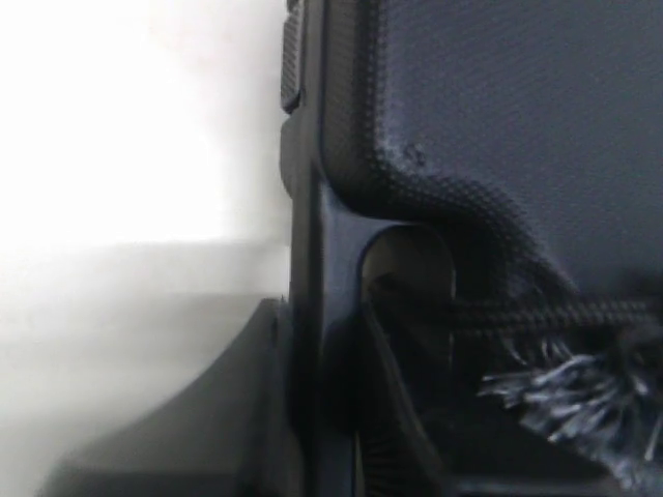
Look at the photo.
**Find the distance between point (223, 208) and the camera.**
Maybe 184 millimetres.

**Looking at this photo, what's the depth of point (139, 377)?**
I'd say 170 millimetres.

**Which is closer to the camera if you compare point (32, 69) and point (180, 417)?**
Point (180, 417).

